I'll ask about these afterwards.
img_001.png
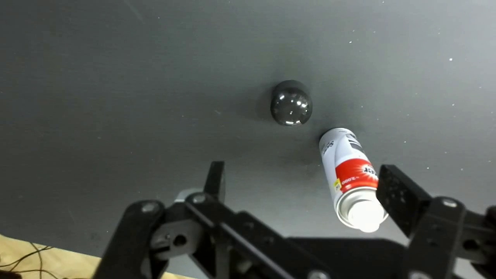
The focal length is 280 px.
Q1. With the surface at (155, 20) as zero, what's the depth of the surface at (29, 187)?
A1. 14.5 cm

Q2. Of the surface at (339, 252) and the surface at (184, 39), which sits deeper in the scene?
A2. The surface at (184, 39)

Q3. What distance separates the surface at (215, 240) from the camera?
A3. 9.5 cm

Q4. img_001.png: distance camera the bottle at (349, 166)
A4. 30.2 cm

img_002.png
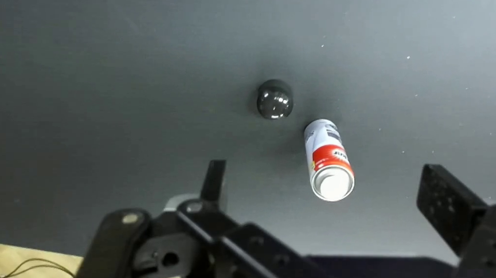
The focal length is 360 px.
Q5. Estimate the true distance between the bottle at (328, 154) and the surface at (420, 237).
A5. 32.0 cm

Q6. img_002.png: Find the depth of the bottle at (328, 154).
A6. 44.4 cm

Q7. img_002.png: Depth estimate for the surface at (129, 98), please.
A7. 55.7 cm

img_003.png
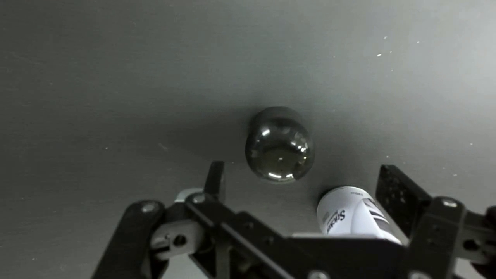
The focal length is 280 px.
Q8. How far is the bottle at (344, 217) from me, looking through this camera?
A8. 21.5 cm

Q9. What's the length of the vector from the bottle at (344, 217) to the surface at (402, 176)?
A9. 8.7 cm

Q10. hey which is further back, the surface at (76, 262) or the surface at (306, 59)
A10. The surface at (76, 262)

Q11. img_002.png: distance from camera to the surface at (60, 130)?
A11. 59.2 cm

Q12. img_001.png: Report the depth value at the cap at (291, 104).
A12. 34.1 cm

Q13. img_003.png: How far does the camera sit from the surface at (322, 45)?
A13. 21.7 cm

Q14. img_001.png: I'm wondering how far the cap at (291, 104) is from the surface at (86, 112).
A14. 30.4 cm

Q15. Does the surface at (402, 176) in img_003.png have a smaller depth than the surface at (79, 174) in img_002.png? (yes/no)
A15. Yes

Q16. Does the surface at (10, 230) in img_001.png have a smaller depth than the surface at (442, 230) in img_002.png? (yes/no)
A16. No

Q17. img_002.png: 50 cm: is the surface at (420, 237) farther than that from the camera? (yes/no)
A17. Yes

